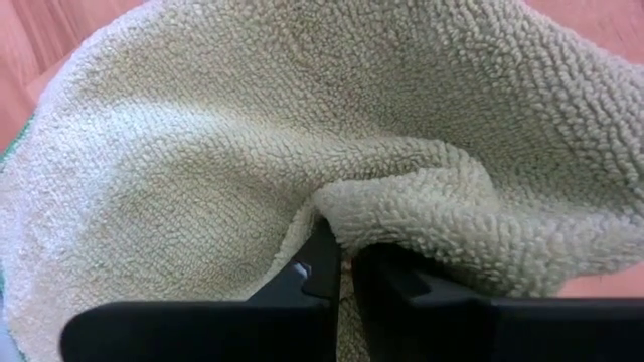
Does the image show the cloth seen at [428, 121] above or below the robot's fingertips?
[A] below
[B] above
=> [B]
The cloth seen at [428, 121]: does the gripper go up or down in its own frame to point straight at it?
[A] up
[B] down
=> [A]
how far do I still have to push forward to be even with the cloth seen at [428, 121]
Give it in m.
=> 0.012 meters.
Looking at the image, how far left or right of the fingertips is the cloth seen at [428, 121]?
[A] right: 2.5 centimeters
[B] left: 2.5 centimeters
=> [A]
